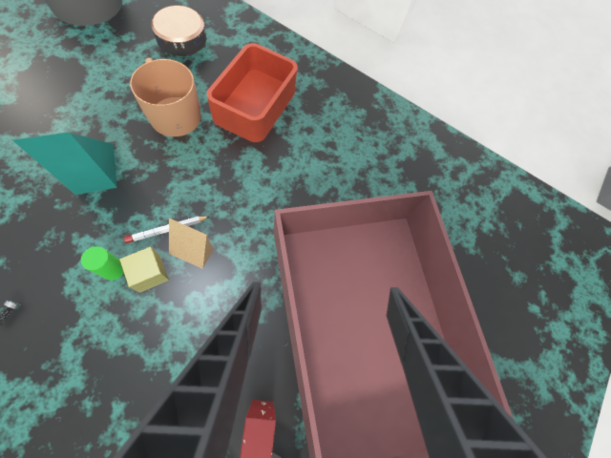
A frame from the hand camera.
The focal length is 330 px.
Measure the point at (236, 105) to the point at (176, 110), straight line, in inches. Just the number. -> 4.3
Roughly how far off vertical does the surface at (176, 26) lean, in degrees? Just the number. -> 90
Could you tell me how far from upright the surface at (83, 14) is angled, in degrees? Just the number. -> 2
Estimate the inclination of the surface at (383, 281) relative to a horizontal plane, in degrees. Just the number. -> 0
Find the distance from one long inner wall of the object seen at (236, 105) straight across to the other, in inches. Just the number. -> 3.2
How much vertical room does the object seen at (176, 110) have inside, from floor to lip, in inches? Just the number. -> 2.7
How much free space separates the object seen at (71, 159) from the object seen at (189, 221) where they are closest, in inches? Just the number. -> 3.2
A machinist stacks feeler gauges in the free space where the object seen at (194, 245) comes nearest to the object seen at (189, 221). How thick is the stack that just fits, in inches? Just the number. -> 0.3
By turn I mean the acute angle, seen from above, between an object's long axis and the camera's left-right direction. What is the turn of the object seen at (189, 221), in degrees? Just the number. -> 20
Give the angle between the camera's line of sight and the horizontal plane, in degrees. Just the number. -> 68
